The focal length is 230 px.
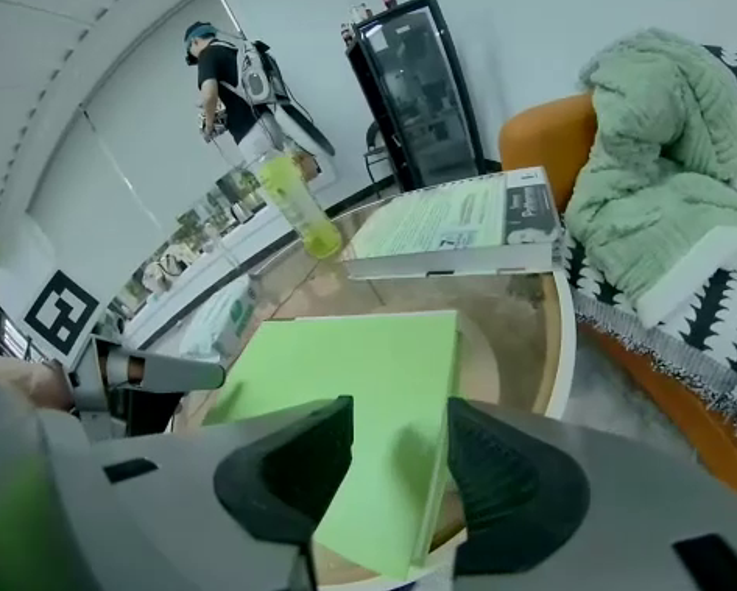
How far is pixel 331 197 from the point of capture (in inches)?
81.62

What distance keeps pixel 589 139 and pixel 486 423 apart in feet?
1.518

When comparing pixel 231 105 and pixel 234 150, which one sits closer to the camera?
pixel 231 105

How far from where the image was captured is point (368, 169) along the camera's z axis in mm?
1831

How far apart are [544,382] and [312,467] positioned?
0.143 m

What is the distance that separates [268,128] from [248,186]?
0.959 m

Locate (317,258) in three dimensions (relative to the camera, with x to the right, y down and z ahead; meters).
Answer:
(-0.095, -0.068, 0.428)

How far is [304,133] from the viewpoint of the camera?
118.7cm

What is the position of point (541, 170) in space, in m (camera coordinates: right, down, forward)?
(0.213, -0.156, 0.225)

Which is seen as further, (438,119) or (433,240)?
(438,119)

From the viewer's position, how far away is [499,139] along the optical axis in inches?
12.24

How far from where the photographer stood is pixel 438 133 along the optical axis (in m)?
0.975

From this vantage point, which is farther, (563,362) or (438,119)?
(438,119)

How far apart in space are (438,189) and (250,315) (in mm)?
367

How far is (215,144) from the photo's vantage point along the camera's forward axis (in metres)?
1.645

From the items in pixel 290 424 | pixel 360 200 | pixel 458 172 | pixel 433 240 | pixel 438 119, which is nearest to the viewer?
pixel 290 424

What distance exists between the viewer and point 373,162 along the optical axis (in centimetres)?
179.3

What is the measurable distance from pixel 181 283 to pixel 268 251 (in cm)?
103.9

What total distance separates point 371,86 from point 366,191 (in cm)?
103.6

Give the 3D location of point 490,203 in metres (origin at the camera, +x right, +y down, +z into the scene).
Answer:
(0.134, -0.103, 0.229)

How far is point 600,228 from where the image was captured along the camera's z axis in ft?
0.723

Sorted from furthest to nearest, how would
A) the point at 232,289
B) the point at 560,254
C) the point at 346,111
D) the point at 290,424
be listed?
the point at 346,111 → the point at 232,289 → the point at 560,254 → the point at 290,424

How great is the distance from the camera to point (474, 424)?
0.085m
